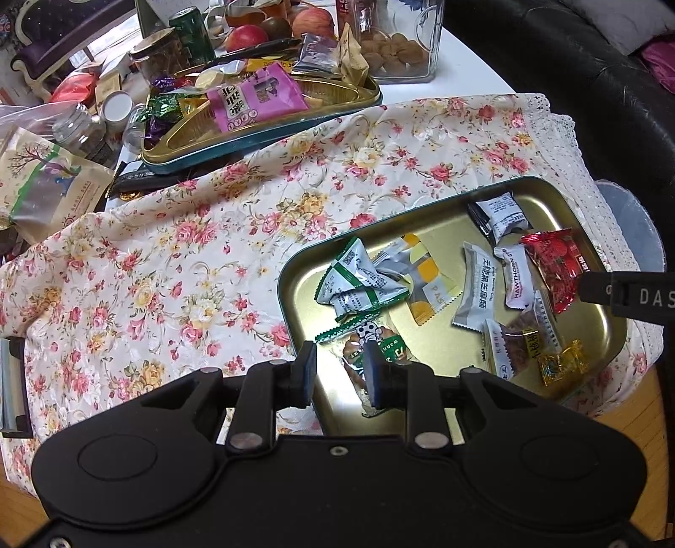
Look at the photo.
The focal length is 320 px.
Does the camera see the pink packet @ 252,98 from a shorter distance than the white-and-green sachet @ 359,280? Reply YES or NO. NO
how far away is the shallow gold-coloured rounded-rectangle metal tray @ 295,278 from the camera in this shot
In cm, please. 27 centimeters
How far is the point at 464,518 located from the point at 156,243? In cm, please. 37 centimeters
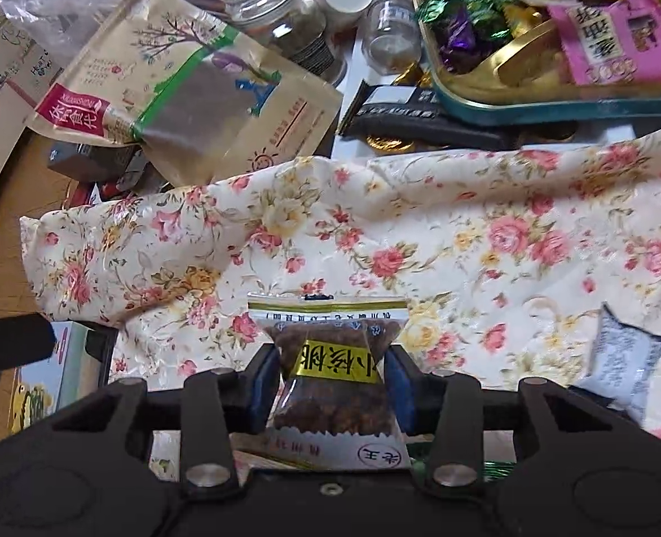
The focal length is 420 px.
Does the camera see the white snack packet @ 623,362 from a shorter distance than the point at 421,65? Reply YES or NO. YES
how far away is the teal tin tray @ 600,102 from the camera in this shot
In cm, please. 21 centimeters
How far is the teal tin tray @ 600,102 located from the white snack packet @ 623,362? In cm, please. 16 centimeters
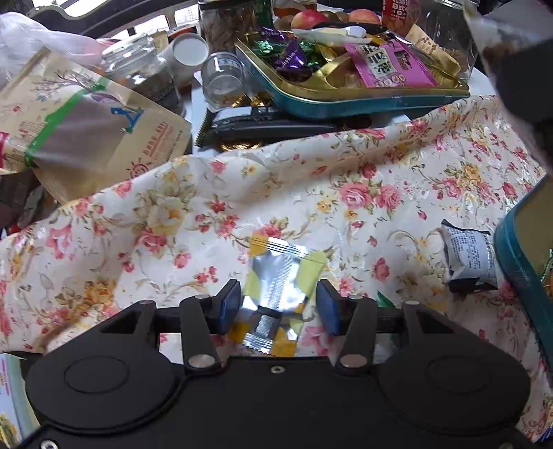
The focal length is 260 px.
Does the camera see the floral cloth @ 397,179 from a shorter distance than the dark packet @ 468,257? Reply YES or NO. NO
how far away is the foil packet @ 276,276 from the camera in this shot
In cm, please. 17 centimeters
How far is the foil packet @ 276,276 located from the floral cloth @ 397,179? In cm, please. 14 centimeters
